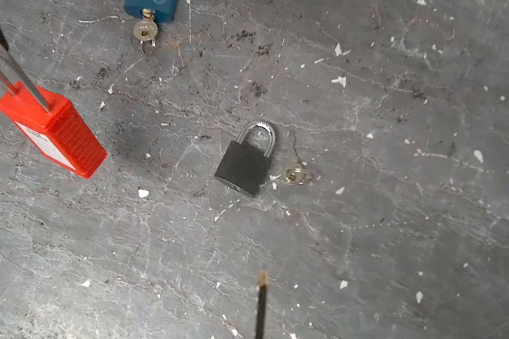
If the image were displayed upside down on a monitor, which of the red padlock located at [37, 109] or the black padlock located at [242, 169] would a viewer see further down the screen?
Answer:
the red padlock
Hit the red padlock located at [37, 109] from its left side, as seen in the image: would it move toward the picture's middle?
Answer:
yes
